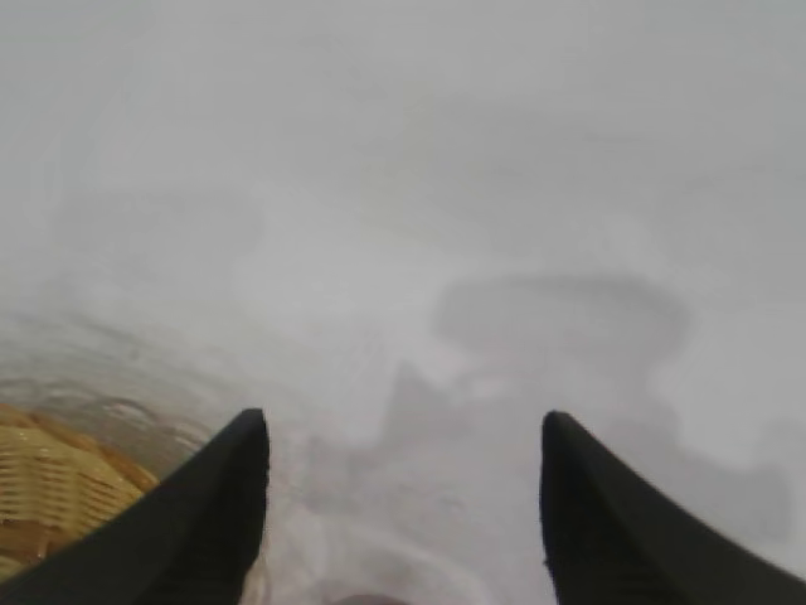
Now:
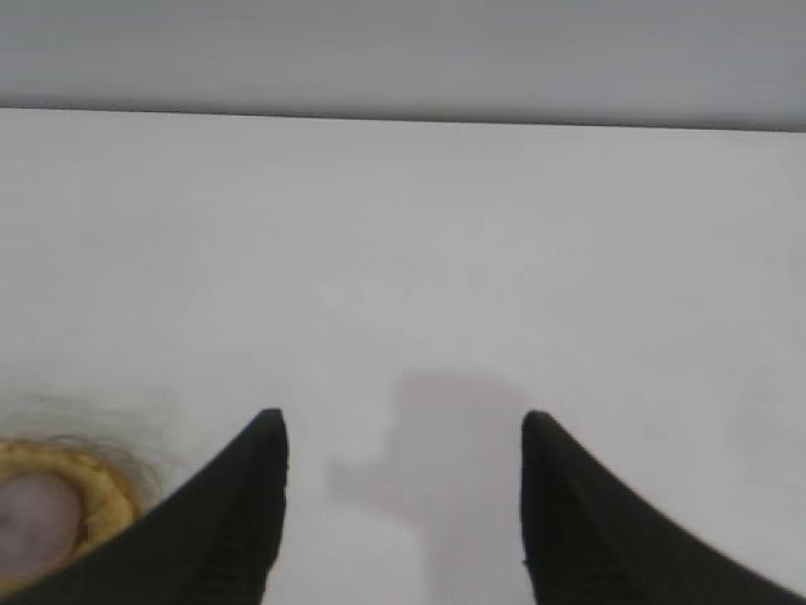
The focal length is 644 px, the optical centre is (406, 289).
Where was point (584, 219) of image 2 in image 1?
out of view
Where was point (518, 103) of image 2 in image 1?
out of view
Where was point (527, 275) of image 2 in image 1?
out of view
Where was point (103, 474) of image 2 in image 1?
hidden
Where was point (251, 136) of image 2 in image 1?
out of view
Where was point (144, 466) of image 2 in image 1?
hidden
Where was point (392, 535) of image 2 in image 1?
out of view
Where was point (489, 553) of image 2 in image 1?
out of view
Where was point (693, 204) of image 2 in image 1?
out of view
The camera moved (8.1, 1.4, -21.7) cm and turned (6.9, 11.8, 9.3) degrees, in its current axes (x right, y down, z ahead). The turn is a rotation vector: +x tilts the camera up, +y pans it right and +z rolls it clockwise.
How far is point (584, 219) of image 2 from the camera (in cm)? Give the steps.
Same point in image 1: out of view, so can't triangulate
Estimated depth: about 49.6 cm
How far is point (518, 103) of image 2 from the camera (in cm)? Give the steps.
Same point in image 1: out of view, so can't triangulate
Estimated depth: about 51.8 cm
